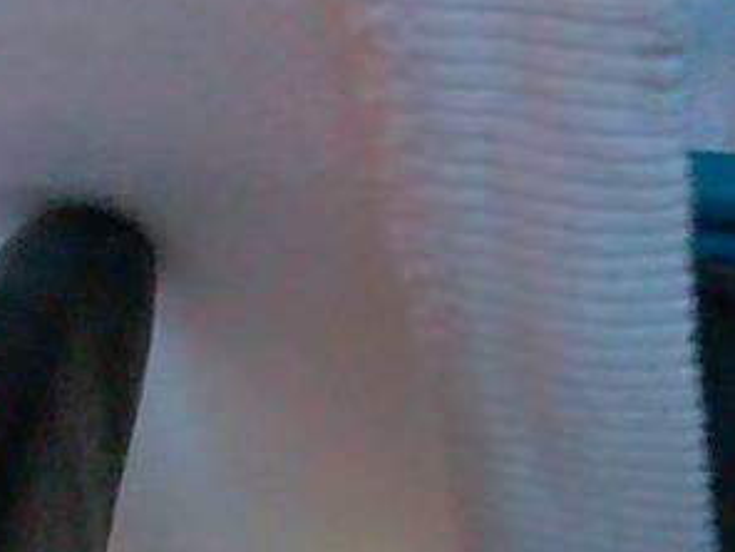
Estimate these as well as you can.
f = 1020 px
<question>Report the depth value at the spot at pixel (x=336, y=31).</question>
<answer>6.7cm.</answer>
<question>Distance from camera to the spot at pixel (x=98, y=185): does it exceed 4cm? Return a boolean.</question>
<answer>True</answer>
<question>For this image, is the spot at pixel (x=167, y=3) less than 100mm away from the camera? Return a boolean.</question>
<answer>True</answer>
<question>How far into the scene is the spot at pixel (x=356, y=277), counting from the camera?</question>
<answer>8.3cm.</answer>
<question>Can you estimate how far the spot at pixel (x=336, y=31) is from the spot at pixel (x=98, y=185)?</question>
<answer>3.4cm.</answer>
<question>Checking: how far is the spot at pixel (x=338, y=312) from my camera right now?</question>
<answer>8.8cm.</answer>
